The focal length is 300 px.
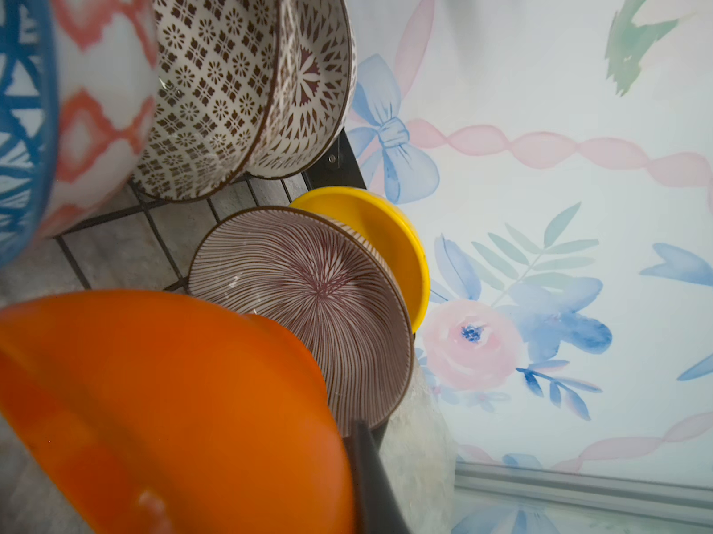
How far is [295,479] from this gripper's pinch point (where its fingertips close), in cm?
4.8

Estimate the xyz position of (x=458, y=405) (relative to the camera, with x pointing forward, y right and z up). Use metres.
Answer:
(0.466, 0.151, -0.196)

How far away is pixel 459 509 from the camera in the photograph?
48.9 centimetres

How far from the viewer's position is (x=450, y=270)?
0.372 metres

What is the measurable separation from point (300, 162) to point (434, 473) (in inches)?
16.40

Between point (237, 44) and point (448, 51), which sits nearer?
point (237, 44)

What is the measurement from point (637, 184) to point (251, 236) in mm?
329

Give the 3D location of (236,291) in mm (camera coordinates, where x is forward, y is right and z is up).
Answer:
(167, -69, -13)

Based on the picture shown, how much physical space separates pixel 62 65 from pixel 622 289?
42.2 cm

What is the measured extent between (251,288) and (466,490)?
1.713ft

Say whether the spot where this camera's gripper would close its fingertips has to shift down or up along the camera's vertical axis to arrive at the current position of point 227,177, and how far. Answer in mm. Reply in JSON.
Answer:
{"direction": "up", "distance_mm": 83}

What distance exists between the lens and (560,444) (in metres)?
0.437

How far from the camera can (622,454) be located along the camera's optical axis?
1.348 feet

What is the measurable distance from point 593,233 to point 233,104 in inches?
13.19

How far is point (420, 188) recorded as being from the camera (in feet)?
1.108

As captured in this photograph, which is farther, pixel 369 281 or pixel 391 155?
pixel 391 155

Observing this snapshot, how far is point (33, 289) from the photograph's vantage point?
0.109 meters

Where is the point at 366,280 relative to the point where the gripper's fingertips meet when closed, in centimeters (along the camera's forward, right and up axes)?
(6.7, 1.3, 4.4)

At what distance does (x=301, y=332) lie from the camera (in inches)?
7.27

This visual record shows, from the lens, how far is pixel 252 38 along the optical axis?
142 millimetres

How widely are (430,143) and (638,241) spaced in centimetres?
20.9

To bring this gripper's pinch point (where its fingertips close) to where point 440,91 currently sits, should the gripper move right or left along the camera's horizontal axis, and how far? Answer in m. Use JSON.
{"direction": "right", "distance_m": 0.087}

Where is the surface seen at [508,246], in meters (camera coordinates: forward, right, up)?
(0.338, 0.162, 0.020)

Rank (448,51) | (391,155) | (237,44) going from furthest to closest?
(391,155), (448,51), (237,44)

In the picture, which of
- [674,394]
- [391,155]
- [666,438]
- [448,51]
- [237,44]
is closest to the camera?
[237,44]

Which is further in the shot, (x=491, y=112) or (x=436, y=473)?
(x=436, y=473)

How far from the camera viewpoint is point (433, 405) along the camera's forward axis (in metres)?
0.454
